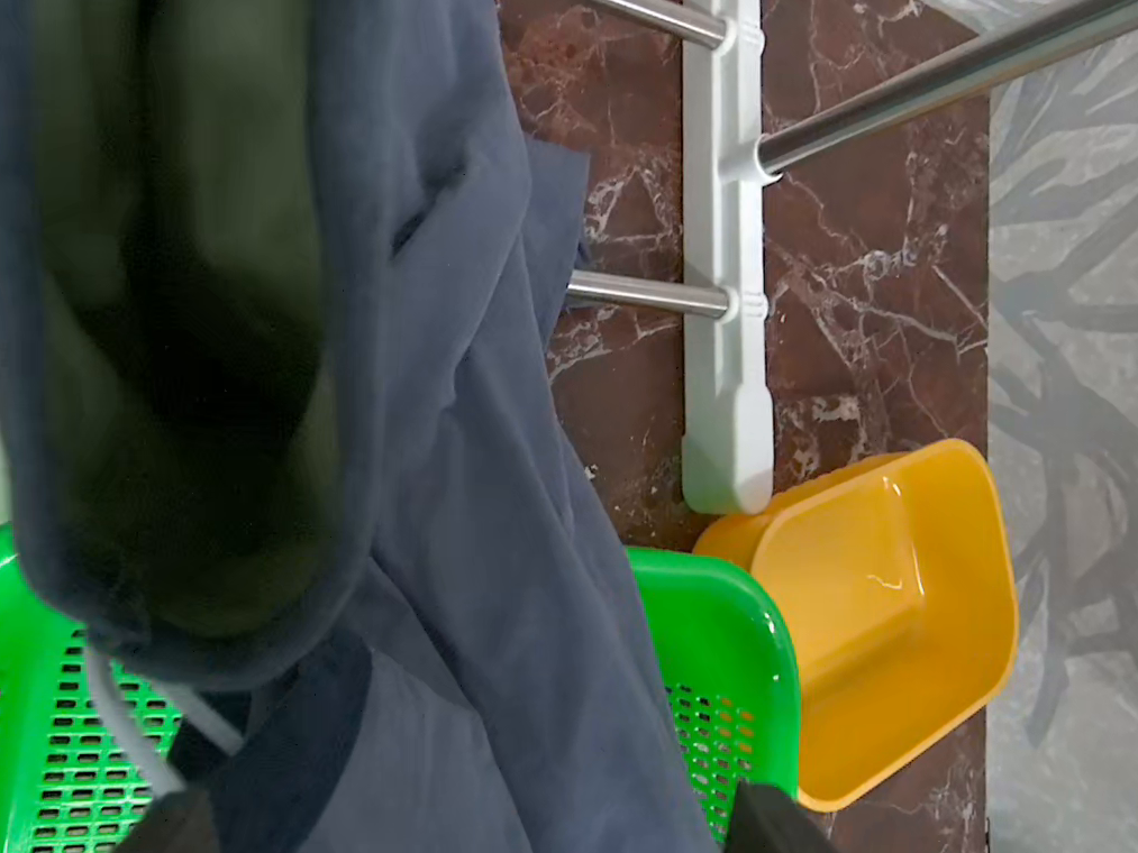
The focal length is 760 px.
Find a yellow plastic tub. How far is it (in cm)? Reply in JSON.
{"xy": [901, 618], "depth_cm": 55.2}
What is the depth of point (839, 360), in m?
0.55
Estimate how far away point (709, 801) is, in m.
0.38
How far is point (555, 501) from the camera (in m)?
0.28
